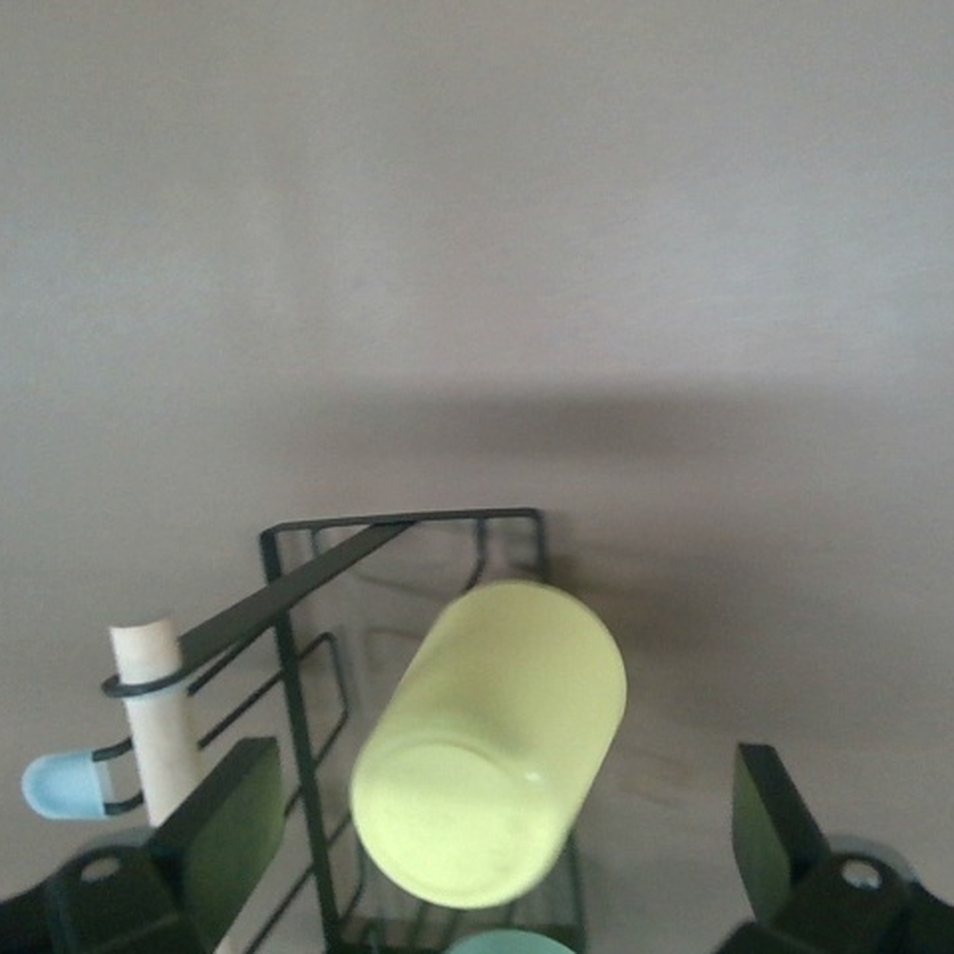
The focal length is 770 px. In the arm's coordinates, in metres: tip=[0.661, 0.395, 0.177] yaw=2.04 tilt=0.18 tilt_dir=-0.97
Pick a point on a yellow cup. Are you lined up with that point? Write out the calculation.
Yellow cup: pixel (499, 835)
Where the gripper would land: (581, 616)
Error right in the image ≈ -0.011 m
Error up in the image ≈ -0.036 m
Image right, in the arm's axes = (cos(yaw), sin(yaw)) = (cos(2.04), sin(2.04)) = (-0.452, 0.892)
Image up, in the arm's axes = (-sin(yaw), cos(yaw)) = (-0.892, -0.452)
Move = error right × image right + error up × image up = -0.011 × (-0.452, 0.892) + (-0.036) × (-0.892, -0.452) = (0.037, 0.006) m
New position = tip + move = (0.661, 0.395) + (0.037, 0.006) = (0.698, 0.401) m
Length of the move = √(0.037² + 0.006²) = 0.037 m
Lined up (within 0.02 m)? 0.037 ≥ 0.02, so no
